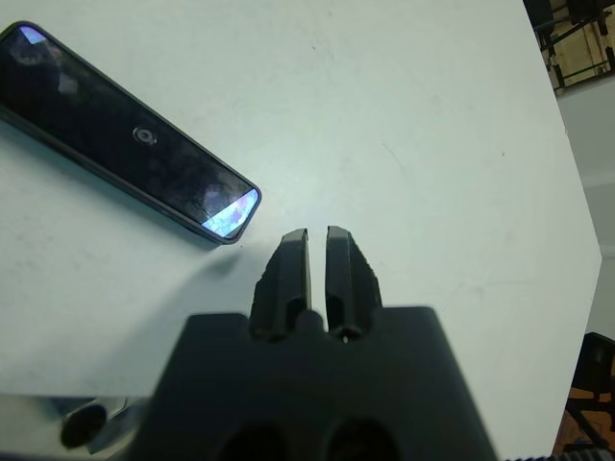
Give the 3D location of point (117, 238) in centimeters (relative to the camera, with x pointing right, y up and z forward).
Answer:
(-7.2, 0.3, 10.3)

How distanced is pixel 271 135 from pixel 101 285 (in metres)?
0.096

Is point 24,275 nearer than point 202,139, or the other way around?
point 24,275

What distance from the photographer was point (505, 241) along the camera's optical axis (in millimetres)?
281

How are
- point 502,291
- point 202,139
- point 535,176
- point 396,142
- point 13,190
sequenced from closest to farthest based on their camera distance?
point 13,190 → point 202,139 → point 396,142 → point 502,291 → point 535,176

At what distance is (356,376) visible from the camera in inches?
1.98

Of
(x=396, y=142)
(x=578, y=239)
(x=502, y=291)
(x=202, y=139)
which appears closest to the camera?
(x=202, y=139)

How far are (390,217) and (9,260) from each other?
6.99 inches

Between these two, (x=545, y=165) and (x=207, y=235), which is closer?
(x=207, y=235)

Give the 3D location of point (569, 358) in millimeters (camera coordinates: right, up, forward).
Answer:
(337, -150, 374)

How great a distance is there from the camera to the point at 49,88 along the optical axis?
0.081m

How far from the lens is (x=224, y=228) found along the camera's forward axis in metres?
0.110

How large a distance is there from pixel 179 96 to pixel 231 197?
4.9 cm

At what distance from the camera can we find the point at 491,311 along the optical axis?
0.839 feet

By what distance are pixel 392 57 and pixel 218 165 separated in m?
0.161

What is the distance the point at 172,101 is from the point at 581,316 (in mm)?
566

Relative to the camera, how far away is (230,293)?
12.5 cm

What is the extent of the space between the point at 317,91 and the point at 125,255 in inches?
4.98

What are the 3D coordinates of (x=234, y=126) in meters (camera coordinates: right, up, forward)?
(-0.038, 0.055, 0.130)

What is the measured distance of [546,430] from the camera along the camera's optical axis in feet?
1.053

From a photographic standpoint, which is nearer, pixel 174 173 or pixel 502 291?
pixel 174 173

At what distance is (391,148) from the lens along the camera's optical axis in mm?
191

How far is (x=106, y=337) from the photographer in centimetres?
9.9
